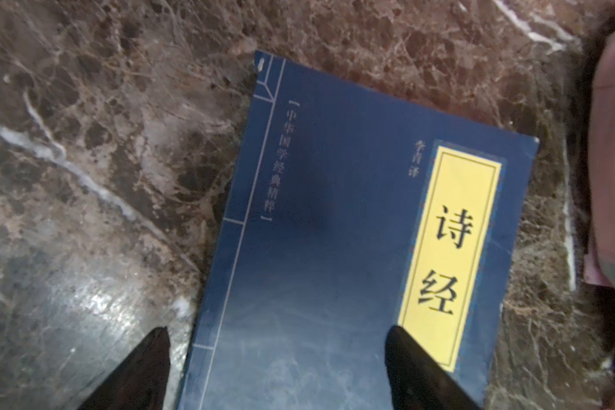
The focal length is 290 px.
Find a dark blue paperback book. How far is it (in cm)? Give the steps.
Location: (354, 239)
Endpoints: (216, 248), (500, 314)
Apparent span = sqrt((500 - 216)^2 + (314 - 248)^2) = 292 px
Real span: about 13.2 cm
Distance = focal length * real span / apparent span = 290 * 13.2 / 292 = 13.1 cm
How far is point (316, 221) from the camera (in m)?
0.127
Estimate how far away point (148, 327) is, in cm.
12.3
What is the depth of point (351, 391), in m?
0.130
